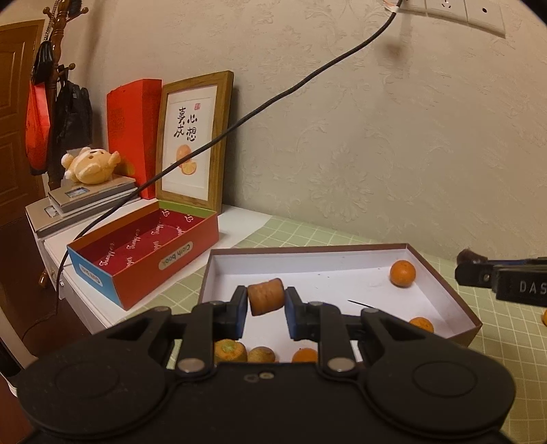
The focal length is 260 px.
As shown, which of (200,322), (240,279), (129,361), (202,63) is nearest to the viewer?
(129,361)

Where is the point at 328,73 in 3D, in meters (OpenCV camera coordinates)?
(0.119, -0.318, 0.428)

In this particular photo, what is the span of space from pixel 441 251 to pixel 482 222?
0.371 feet

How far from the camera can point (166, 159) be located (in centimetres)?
65.1

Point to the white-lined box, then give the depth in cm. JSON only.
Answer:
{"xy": [307, 265], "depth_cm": 38.6}

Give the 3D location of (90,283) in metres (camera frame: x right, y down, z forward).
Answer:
(-0.288, 0.084, 0.332)

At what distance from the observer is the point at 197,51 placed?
544mm

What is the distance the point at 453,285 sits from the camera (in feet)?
1.136

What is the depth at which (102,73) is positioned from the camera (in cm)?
79.4

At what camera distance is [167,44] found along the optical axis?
0.580 m

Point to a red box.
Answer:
(143, 254)

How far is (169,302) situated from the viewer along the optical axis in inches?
12.65

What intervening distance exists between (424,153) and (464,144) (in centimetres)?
8.9

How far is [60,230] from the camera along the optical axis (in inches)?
19.61

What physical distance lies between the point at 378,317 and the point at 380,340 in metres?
0.018

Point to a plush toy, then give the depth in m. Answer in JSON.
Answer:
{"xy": [90, 164], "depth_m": 0.596}

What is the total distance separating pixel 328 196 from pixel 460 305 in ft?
1.158

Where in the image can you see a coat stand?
[56,68]

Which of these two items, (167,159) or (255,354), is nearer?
(255,354)

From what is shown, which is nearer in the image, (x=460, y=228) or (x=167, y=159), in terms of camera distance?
(x=460, y=228)

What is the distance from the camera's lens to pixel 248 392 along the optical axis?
52mm
